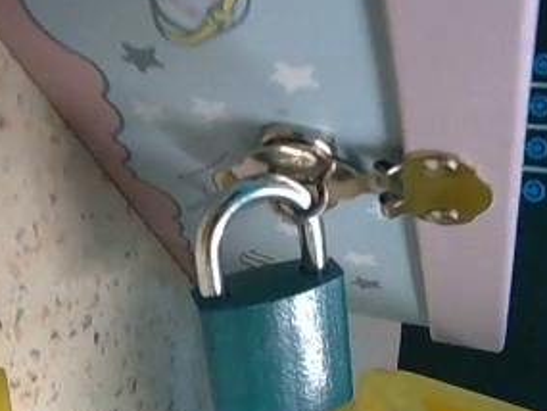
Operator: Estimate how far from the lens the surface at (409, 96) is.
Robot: 9.9 centimeters.
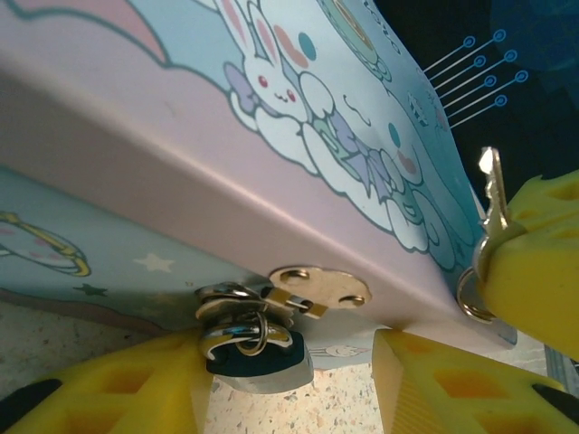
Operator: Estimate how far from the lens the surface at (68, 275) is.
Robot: 7.0 centimeters.
